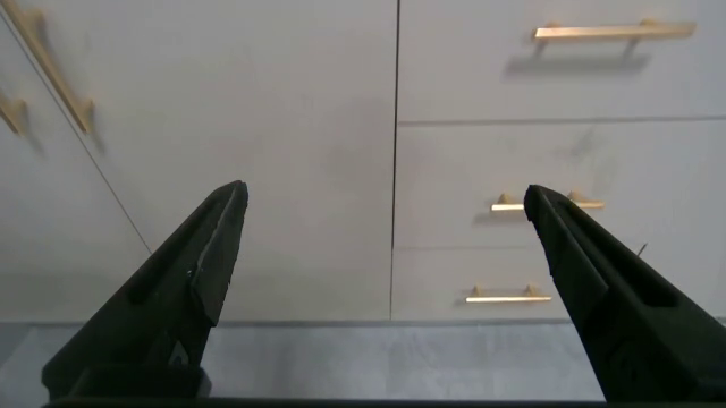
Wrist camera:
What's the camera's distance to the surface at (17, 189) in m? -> 0.508
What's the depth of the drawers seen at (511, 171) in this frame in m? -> 0.462
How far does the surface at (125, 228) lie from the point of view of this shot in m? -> 0.556
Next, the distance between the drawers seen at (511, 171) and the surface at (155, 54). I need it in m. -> 0.419
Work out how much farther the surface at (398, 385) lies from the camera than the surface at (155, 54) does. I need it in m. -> 0.335
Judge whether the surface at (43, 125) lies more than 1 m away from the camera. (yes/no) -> no
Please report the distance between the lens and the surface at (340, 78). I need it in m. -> 0.385
